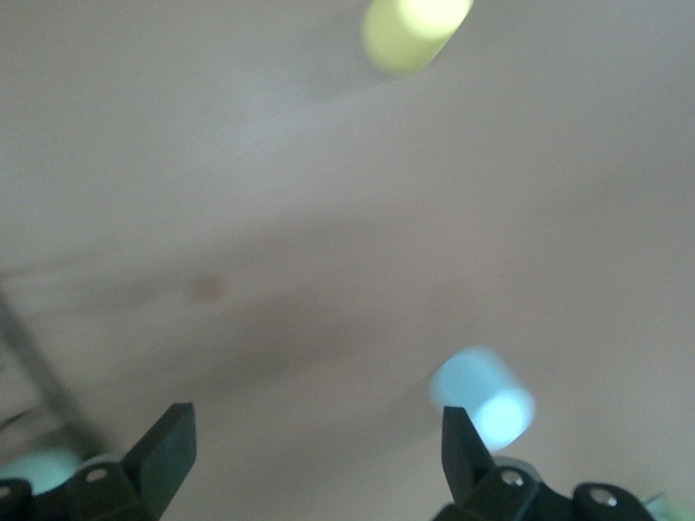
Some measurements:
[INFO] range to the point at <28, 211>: 36.0 centimetres.
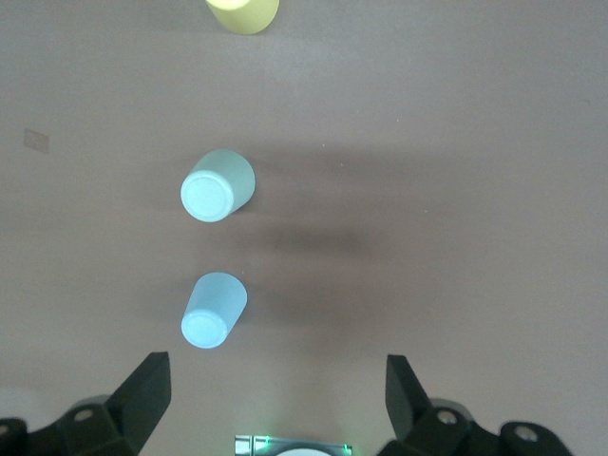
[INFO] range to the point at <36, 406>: 60.4 centimetres.
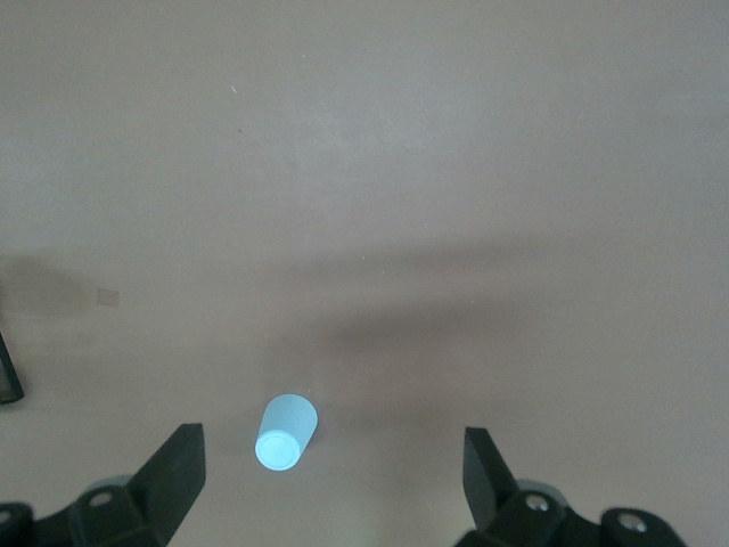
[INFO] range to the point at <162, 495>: 12.1 centimetres.
